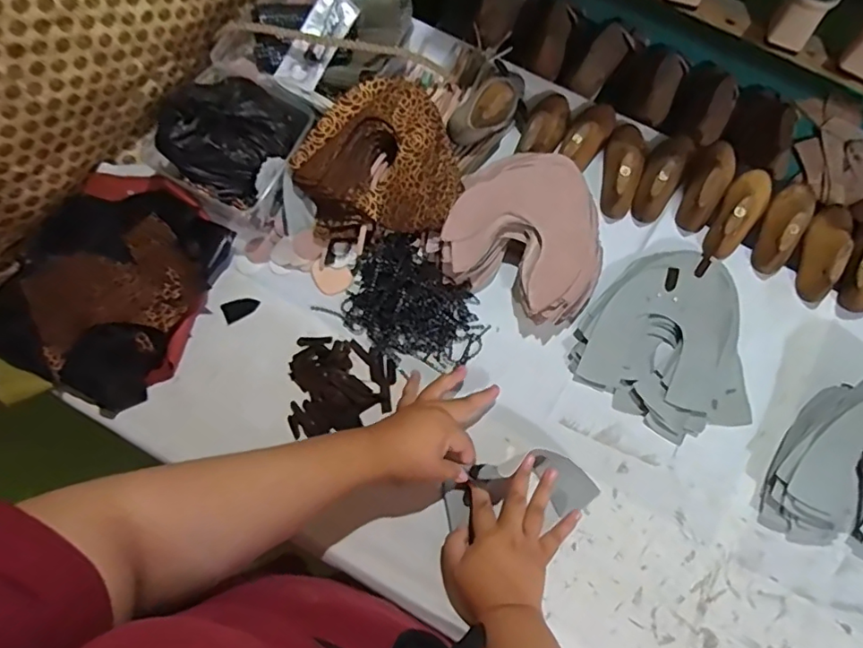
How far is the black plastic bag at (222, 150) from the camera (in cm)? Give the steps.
Edges: (171, 94), (284, 159)
True size ≈ 15.5 cm
Size in the image = √((284 - 171)² + (159 - 94)²) = 130 px
Focal length ≈ 540 px
Distance from the camera = focal length · true size / size in the image = 540 · 15.5 / 130 = 64.4 cm
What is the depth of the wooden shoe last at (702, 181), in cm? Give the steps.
Edges: (728, 143), (680, 229)
True size ≈ 12.7 cm
Size in the image = √((728 - 680)² + (229 - 143)²) = 98 px
Distance from the camera = focal length · true size / size in the image = 540 · 12.7 / 98 = 70.0 cm
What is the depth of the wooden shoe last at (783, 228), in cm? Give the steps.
Edges: (805, 184), (758, 274)
True size ≈ 12.8 cm
Size in the image = √((805 - 758)² + (274 - 184)²) = 102 px
Distance from the camera = focal length · true size / size in the image = 540 · 12.8 / 102 = 67.8 cm
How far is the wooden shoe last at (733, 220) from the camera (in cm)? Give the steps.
Edges: (761, 170), (716, 260)
True size ≈ 12.7 cm
Size in the image = √((761 - 716)² + (260 - 170)²) = 101 px
Distance from the camera = focal length · true size / size in the image = 540 · 12.7 / 101 = 67.9 cm
